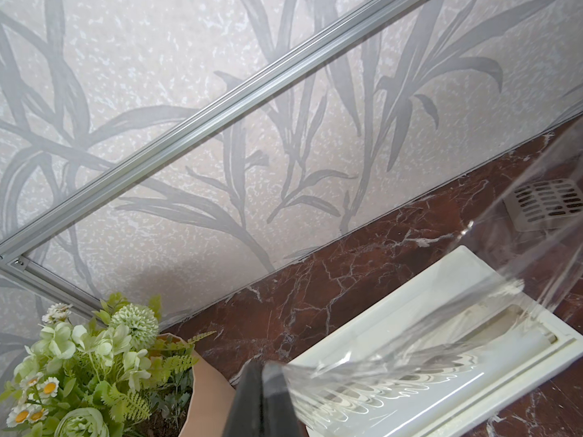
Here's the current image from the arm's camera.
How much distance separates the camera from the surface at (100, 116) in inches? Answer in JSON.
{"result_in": 15.4}
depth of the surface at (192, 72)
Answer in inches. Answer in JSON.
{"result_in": 15.6}
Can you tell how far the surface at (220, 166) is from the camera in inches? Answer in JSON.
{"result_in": 19.7}
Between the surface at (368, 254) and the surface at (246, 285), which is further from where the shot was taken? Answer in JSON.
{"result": "surface at (246, 285)"}
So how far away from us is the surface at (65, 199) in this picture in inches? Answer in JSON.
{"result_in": 17.5}
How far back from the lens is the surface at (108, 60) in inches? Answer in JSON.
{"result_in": 14.0}
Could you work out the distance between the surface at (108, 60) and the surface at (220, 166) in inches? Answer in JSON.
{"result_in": 8.6}
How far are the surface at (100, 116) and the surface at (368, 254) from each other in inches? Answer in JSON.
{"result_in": 21.7}
